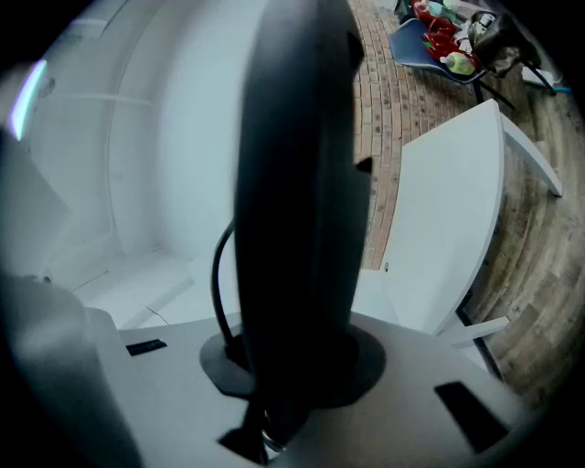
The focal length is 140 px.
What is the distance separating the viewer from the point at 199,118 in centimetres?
32.7

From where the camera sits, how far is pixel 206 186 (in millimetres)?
365

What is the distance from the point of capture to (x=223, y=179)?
0.36m

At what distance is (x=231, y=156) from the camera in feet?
1.12

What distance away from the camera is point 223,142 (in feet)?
1.10

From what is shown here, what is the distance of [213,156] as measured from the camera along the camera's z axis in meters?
0.35

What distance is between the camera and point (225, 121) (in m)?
0.33
